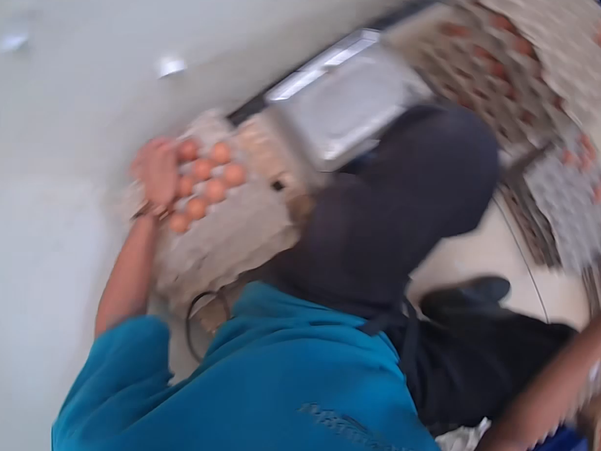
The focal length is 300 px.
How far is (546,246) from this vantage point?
23.17 inches

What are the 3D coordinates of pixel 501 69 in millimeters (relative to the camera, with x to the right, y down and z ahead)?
(335, -252, 363)

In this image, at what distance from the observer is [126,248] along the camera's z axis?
0.391 metres

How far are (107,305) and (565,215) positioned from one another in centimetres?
91.9

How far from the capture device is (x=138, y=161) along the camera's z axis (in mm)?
468

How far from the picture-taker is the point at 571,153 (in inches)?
19.64

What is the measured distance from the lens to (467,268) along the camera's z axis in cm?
78.5

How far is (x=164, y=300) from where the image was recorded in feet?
1.797

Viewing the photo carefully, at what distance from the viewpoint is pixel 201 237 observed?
20.66 inches

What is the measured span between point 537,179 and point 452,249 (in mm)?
321

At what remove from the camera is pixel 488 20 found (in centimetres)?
30.4

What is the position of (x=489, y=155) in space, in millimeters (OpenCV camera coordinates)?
(223, -79, 297)

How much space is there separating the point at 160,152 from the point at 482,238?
2.688 ft

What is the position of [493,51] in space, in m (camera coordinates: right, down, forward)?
(0.312, -0.274, 0.347)

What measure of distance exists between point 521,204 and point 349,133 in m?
0.487

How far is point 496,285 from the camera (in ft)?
2.214

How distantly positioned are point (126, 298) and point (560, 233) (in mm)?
878
